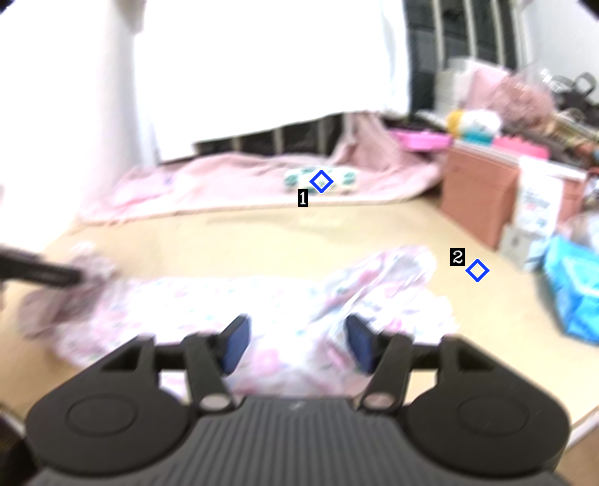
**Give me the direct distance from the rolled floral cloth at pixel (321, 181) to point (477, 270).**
Approx. 0.337 meters.

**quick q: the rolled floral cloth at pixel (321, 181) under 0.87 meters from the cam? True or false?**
True.

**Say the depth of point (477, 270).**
Approx. 0.301 meters.

